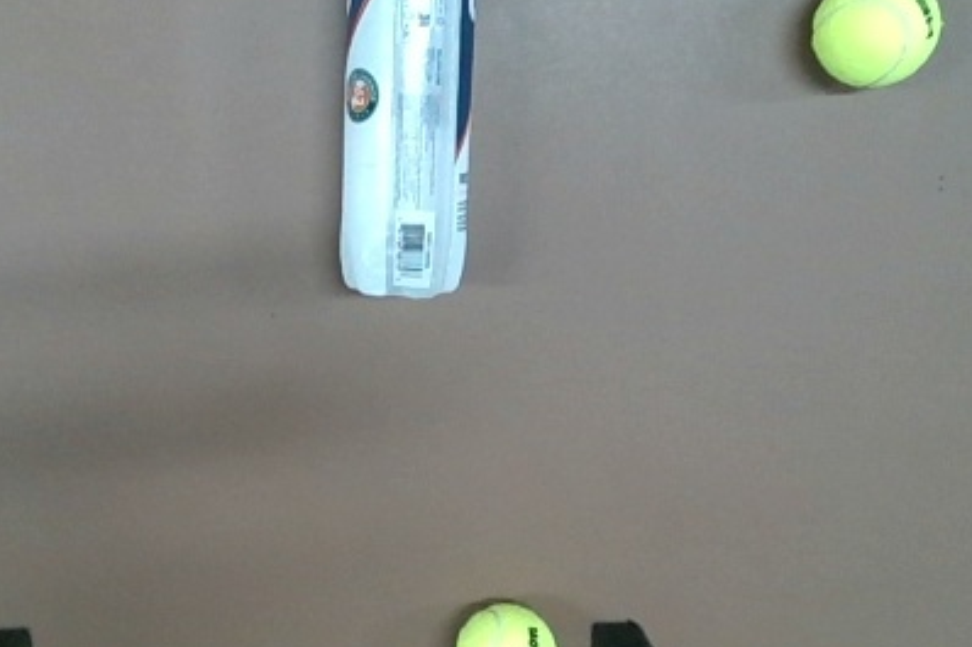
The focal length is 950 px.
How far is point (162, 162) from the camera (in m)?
0.60
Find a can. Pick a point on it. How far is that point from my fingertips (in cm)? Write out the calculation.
Where the fingertips would meet: pixel (314, 638), depth ≈ 16.4 cm
Can: pixel (411, 106), depth ≈ 52.6 cm
Forward = object depth − fingertip depth = 52.6 − 16.4 = 36.2 cm
Right of the fingertips ≈ 3.0 cm
Down from the fingertips ≈ -16.4 cm
Straight-line distance = √(forward² + right² + down²) = √(36.2² + 3.0² + (-16.4)²) = 39.9 cm
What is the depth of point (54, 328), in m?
0.63
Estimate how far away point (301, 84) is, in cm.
59.3
